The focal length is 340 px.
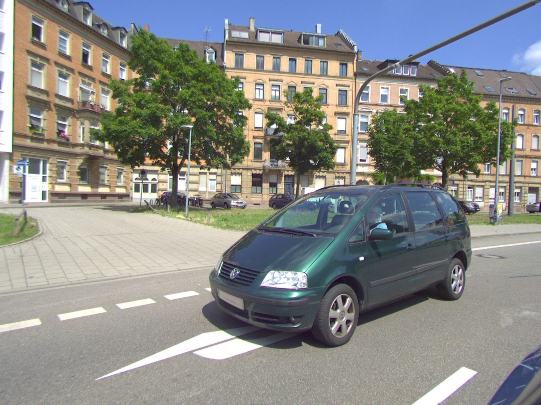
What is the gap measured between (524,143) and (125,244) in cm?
5334

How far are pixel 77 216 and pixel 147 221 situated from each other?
5.27 m

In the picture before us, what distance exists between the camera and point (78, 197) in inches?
1219

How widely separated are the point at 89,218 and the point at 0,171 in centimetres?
1497

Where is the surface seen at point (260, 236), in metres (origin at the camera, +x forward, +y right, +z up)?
(4.41, -0.13, -0.42)

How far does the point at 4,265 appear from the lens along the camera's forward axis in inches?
255

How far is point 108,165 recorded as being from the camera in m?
34.5

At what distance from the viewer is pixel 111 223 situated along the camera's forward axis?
14.1 meters

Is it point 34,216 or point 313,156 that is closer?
point 34,216

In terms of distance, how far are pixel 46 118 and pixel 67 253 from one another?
2581 cm

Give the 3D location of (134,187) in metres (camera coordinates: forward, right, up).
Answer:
(37.94, -15.64, 1.64)

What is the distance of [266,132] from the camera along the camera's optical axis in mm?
39157

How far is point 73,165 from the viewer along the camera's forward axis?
99.6 ft

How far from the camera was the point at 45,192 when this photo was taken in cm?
2808

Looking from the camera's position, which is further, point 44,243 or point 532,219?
point 532,219

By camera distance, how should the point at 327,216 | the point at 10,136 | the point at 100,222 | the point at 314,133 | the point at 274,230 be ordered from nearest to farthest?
1. the point at 274,230
2. the point at 327,216
3. the point at 100,222
4. the point at 314,133
5. the point at 10,136

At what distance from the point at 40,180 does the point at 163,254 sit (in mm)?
25814

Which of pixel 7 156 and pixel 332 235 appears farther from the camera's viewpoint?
pixel 7 156

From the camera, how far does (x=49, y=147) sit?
92.0 feet

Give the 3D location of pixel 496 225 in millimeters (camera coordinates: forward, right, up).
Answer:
(19584, 12898, -1282)

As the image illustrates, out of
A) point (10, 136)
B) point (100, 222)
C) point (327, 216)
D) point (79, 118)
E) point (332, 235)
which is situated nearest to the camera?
point (332, 235)

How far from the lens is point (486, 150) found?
25.3 metres

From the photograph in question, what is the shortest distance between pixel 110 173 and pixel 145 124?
59.9 feet
